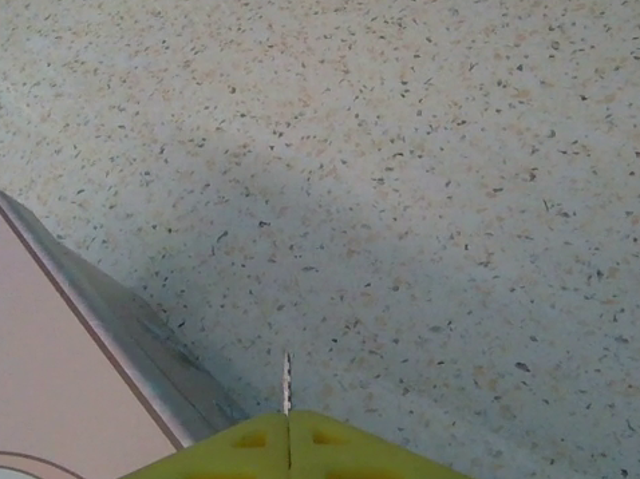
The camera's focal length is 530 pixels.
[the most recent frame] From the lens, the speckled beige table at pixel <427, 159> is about twenty-one centimetres away.
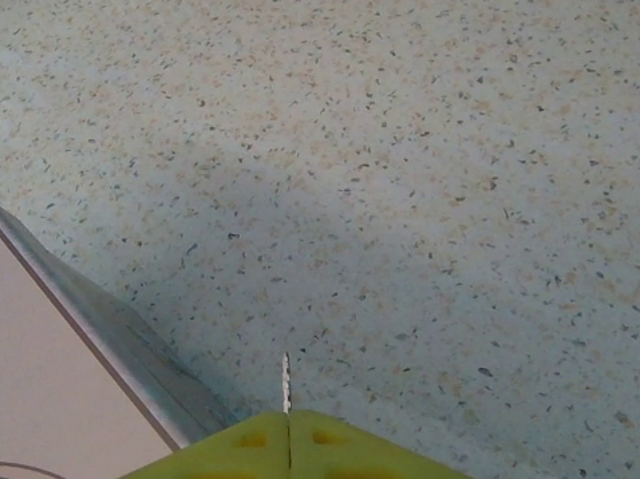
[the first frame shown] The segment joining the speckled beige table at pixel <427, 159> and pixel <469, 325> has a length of seven centimetres.
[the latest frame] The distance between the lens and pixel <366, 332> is nineteen centimetres.
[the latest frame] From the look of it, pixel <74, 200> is twenty-five centimetres from the camera.
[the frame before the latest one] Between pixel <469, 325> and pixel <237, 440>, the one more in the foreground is pixel <237, 440>.
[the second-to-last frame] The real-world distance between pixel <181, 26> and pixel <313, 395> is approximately twenty-two centimetres.
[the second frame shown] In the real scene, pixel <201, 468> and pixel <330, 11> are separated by twenty-five centimetres, point to point.
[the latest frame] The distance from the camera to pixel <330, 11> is twenty-seven centimetres.
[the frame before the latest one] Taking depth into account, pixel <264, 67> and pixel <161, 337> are fifteen centimetres apart.
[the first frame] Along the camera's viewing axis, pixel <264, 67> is twenty-six centimetres out.
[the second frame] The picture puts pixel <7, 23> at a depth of thirty-four centimetres.
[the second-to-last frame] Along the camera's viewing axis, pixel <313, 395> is eighteen centimetres out.
